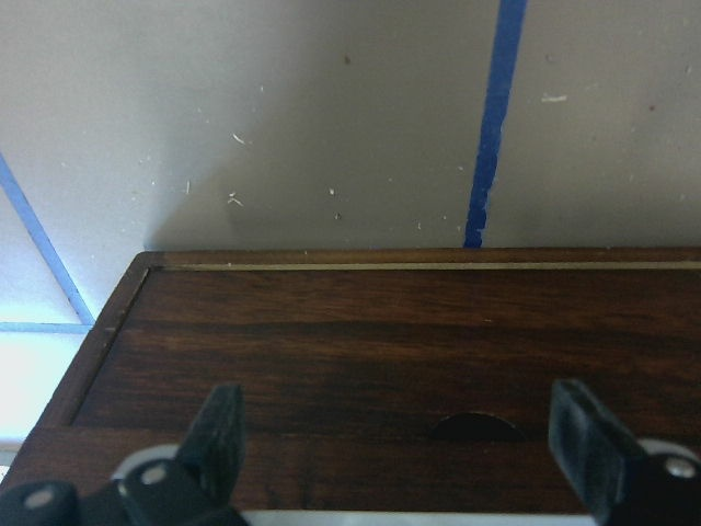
Q: What's the distance to point (521, 18) from the camera position? Roughly is fine.
A: 8 in
Q: Range to point (129, 59)? Roughly is fine.
A: 9 in
Q: How far does the camera sit from point (382, 431)? Roughly is fine.
A: 8 in
